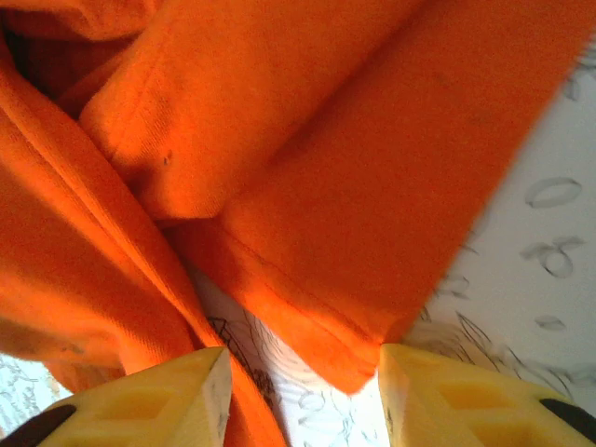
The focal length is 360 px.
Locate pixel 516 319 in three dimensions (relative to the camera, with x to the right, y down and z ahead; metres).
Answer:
(0.046, 0.021, 0.077)

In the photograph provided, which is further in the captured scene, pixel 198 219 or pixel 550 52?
pixel 198 219

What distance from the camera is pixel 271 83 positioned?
76 mm

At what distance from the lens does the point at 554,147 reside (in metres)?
0.07

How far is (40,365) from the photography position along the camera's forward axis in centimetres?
23.3

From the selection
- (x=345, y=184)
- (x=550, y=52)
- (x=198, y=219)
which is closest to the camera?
(x=550, y=52)

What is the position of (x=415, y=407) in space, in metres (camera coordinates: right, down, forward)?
(0.021, 0.033, 0.065)

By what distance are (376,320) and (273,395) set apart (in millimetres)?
55

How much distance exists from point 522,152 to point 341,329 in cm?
6.1

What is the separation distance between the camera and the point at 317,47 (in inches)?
2.80

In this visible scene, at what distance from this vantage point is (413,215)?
8.1 cm

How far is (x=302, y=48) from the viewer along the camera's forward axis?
7.2 centimetres

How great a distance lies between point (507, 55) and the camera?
64 millimetres

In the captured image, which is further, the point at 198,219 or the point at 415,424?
the point at 198,219

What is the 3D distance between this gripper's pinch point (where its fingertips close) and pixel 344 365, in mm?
15

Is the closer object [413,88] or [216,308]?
[413,88]

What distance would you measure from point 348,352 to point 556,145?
6.9 cm

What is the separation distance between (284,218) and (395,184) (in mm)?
32

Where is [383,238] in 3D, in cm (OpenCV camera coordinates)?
(2.0, 0.4, 8.6)

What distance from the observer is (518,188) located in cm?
7.1

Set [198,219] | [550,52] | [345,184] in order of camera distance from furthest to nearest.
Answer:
[198,219] → [345,184] → [550,52]

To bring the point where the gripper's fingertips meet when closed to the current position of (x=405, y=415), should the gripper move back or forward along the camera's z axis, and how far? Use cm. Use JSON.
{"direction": "back", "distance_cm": 2.2}

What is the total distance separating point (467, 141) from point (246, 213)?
6.0 centimetres

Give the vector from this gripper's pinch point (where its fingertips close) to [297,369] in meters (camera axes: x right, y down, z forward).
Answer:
(-0.002, 0.011, 0.021)

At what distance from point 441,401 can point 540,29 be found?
0.07 meters

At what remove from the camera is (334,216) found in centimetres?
9.1

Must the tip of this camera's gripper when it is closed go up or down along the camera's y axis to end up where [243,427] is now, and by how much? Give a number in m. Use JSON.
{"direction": "down", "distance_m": 0.036}
